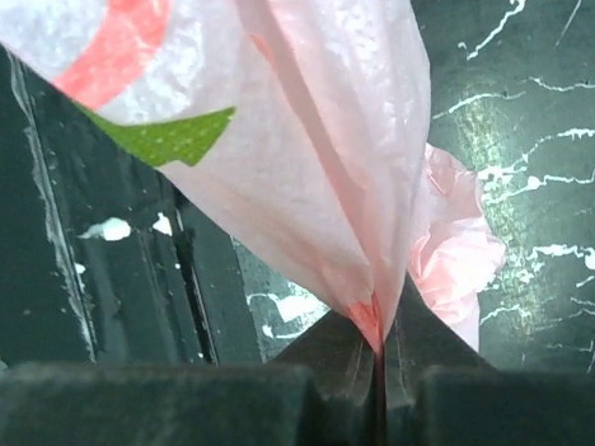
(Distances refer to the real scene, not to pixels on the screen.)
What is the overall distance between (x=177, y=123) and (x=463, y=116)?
25.6cm

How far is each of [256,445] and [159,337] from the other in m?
0.33

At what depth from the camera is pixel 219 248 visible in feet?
1.10

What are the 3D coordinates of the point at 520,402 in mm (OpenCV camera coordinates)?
(13, 11, 32)

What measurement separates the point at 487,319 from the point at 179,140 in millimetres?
269

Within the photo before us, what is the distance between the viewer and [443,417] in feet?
0.11

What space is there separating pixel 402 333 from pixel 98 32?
64mm

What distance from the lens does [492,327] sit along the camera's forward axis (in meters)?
0.30

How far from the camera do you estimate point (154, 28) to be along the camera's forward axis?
6.6 centimetres

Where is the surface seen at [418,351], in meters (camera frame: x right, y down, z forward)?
(0.019, 0.020, 0.085)

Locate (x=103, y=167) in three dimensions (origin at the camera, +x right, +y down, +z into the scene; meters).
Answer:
(-0.111, -0.033, 0.344)

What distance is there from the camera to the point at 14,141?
34.9 centimetres

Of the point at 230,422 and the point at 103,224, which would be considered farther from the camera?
the point at 103,224

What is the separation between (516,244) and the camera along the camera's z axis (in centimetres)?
29.9

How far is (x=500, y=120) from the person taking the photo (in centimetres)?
29.7

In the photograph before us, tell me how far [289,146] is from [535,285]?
0.26 meters

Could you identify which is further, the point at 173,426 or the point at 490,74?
the point at 490,74

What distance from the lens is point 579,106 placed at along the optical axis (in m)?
0.29

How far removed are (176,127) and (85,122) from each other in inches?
11.64

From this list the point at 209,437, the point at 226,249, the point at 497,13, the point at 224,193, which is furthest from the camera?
the point at 226,249

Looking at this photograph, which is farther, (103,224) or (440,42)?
(103,224)

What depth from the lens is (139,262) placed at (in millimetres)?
344

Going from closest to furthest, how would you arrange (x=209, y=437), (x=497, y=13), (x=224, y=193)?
(x=209, y=437), (x=224, y=193), (x=497, y=13)
